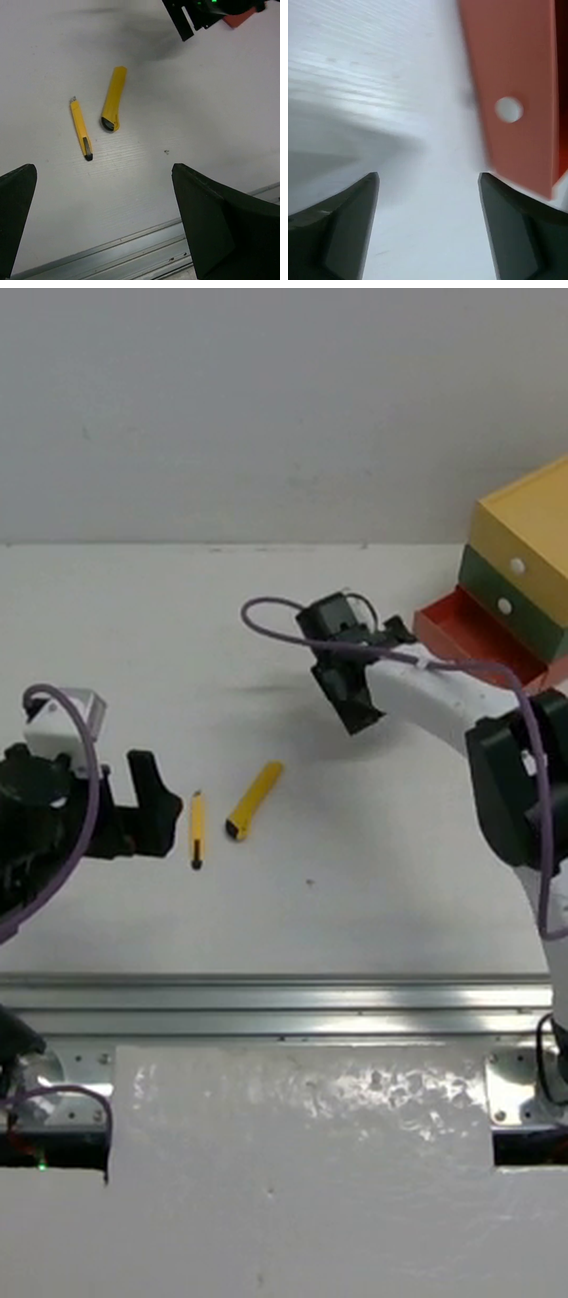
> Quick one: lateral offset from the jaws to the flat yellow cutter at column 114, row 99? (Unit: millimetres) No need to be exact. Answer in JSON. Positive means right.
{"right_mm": 9}
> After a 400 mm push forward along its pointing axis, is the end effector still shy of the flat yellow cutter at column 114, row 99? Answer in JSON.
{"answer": false}
